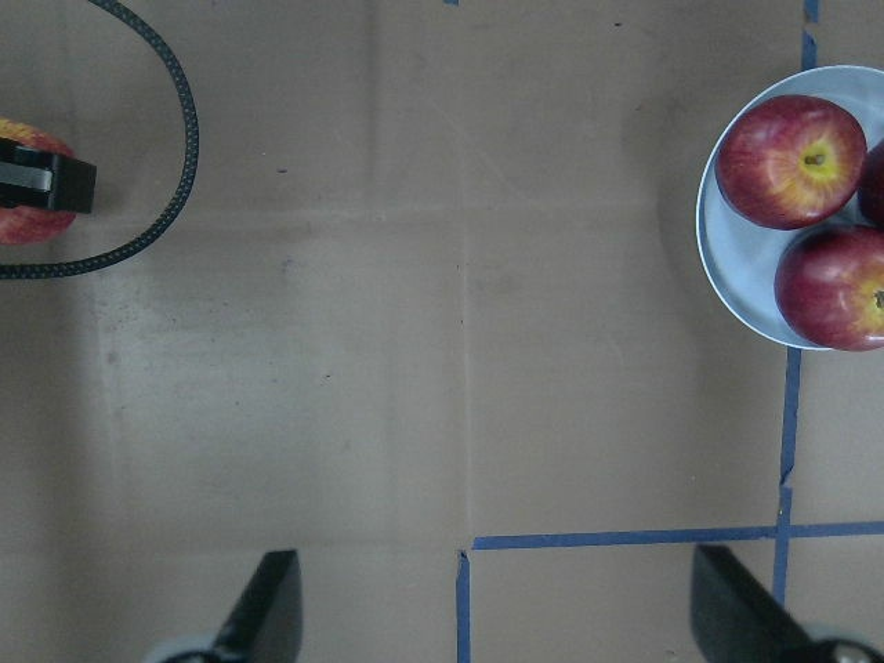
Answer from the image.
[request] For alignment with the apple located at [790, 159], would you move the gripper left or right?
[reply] Right.
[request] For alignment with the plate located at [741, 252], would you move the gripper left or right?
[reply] Right.
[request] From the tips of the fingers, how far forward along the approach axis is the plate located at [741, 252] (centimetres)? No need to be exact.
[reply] About 29 centimetres.
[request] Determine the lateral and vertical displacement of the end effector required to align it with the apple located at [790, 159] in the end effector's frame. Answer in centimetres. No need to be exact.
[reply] 18 centimetres to the right, 14 centimetres up.
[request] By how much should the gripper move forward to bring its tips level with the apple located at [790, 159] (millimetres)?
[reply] About 223 millimetres.
